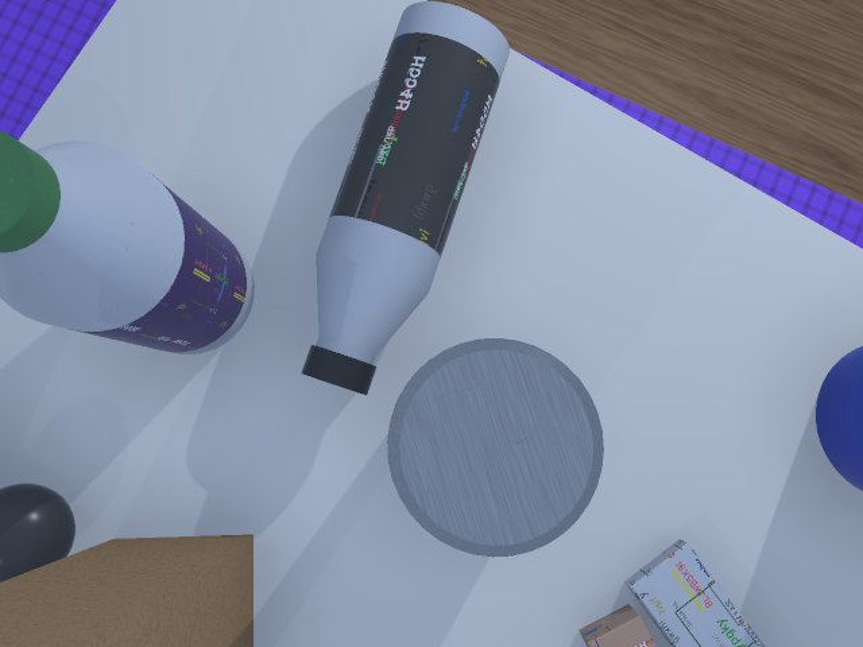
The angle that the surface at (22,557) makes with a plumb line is 53°.
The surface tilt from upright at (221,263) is 0°.
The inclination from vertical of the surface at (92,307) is 28°.
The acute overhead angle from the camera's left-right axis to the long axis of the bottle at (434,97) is 72°.
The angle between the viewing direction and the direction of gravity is 7°.
